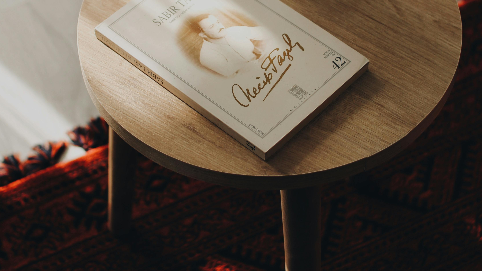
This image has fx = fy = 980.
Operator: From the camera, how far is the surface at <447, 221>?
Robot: 1164 mm from the camera.
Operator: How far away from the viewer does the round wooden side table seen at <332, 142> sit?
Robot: The round wooden side table seen at <332, 142> sits about 861 mm away.
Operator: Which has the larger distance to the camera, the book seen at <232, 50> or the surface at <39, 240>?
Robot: The surface at <39, 240> is further away.
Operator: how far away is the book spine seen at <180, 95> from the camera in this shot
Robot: Around 891 mm.
